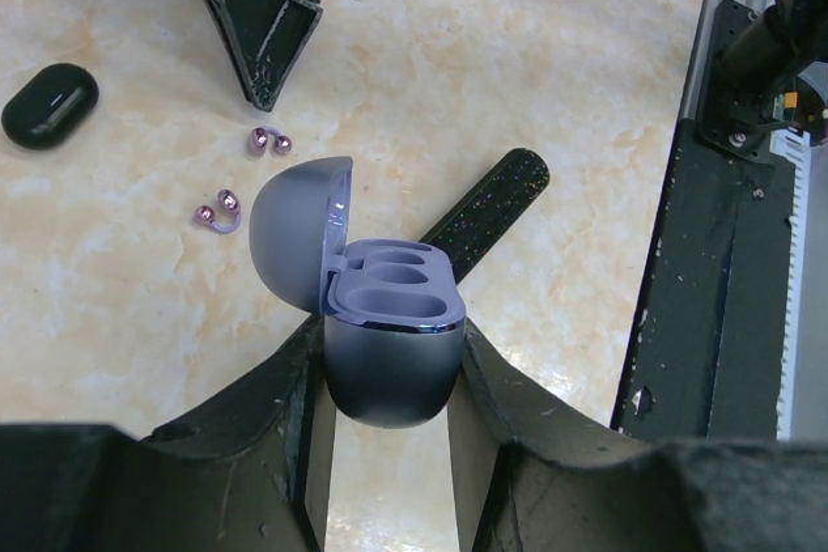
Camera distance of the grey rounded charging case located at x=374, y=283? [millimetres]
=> Approximately 111 millimetres.
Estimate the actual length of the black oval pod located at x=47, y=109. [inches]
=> 2.6 inches, roughly.
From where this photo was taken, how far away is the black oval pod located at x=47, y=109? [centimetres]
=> The depth is 35.8 centimetres.
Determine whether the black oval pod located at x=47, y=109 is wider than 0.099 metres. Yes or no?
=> No
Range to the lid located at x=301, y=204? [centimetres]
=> That's 10.4 centimetres.
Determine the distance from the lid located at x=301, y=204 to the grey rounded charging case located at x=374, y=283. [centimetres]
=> Looks like 2.1 centimetres.
